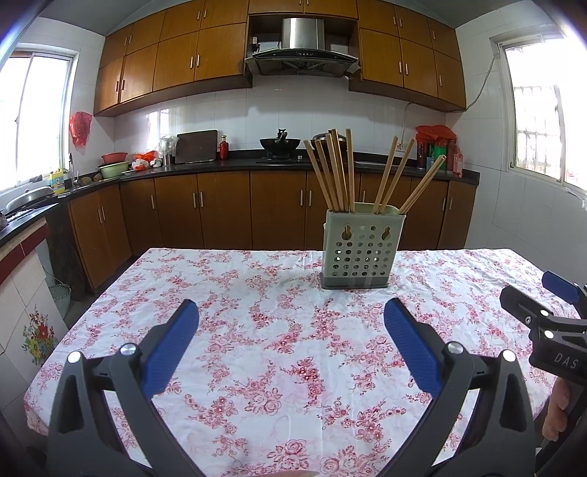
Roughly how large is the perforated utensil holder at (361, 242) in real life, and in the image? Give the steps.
Physical size ≈ 15.2 cm
Opposite edges: (358, 288), (366, 203)
Apparent size = √((366 - 358)² + (288 - 203)²) = 85 px
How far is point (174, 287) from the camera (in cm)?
36.6
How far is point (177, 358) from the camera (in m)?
0.080
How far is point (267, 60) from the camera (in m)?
1.272
